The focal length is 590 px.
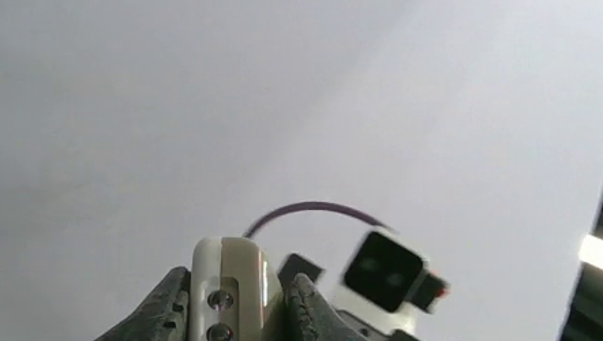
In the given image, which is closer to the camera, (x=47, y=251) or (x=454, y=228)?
(x=47, y=251)

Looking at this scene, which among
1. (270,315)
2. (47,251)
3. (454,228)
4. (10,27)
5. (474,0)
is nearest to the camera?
(270,315)

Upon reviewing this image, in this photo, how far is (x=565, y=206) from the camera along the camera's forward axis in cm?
87.6

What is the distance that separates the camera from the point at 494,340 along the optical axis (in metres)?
0.909

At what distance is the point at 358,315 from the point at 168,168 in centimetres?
42.5

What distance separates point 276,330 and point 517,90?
0.766m

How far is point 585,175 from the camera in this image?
871 millimetres

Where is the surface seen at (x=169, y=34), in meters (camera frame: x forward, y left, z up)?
(0.697, 0.157, 0.160)

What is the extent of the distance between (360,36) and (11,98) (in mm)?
427

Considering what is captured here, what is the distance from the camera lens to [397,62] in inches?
30.33

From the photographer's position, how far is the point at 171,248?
0.748m

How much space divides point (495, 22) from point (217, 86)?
0.367 metres

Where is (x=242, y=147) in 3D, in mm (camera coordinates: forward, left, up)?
(744, 76, 27)

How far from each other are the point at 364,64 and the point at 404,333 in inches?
18.78

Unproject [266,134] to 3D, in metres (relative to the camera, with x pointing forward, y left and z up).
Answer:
(0.748, 0.045, 0.045)

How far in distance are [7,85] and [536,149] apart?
0.690m

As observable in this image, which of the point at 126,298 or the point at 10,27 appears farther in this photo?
the point at 126,298

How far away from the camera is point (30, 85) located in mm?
668

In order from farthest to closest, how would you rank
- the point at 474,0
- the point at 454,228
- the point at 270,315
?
the point at 454,228
the point at 474,0
the point at 270,315

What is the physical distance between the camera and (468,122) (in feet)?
2.658

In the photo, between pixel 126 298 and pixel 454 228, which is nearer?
pixel 126 298

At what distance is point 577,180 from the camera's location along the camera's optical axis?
2.853 ft

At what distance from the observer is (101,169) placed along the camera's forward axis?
70.6 centimetres
